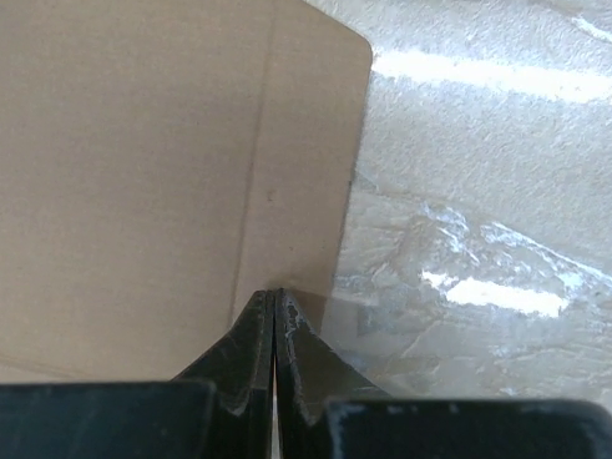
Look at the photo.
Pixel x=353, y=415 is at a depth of 3 centimeters.
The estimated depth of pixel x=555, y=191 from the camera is 14 centimeters.
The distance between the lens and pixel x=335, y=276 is 15 centimeters.
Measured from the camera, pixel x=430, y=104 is 14 centimeters away.
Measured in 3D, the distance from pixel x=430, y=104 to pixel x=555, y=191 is 4 centimeters.
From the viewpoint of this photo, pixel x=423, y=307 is 15 centimeters away.
